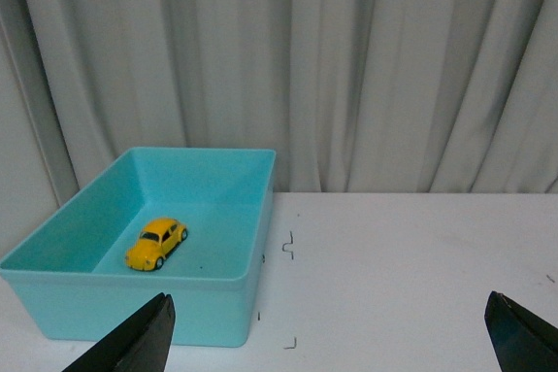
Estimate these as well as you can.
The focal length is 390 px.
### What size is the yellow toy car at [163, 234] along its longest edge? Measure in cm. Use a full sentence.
From one end to the other, the yellow toy car at [163, 234] is roughly 8.4 cm.

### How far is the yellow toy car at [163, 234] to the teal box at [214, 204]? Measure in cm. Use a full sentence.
The actual distance between the yellow toy car at [163, 234] and the teal box at [214, 204] is close to 14.7 cm.

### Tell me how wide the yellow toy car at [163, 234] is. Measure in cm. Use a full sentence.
The width of the yellow toy car at [163, 234] is 4.6 cm.

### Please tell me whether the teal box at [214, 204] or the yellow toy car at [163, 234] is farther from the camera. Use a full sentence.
Looking at the teal box at [214, 204] and the yellow toy car at [163, 234], the one further back is the teal box.

